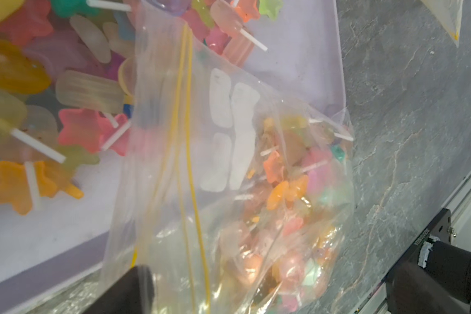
am i left of the ziploc bag at x=235, y=202
Return a boolean.
=> false
How far forward is the ziploc bag at x=235, y=202, measured from the fingertips along where the gripper points?
=> 3.1 inches
